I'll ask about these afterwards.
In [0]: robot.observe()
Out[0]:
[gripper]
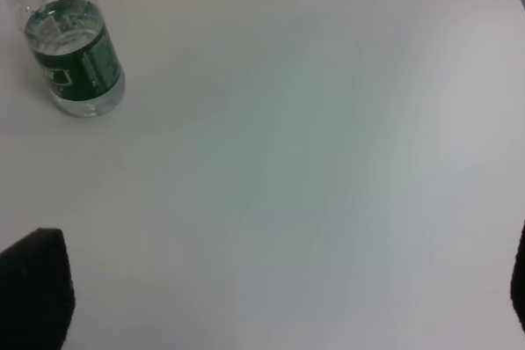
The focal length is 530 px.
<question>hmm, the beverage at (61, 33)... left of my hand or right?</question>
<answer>left</answer>
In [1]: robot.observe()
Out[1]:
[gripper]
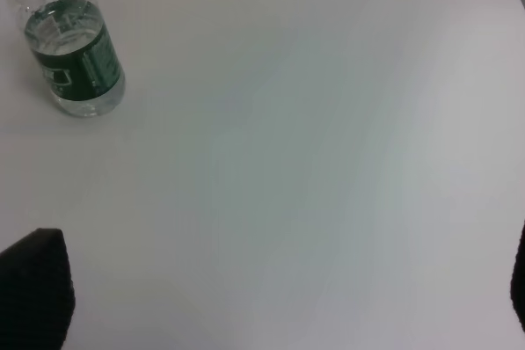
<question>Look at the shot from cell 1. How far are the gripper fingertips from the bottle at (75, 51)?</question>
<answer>30.3cm</answer>
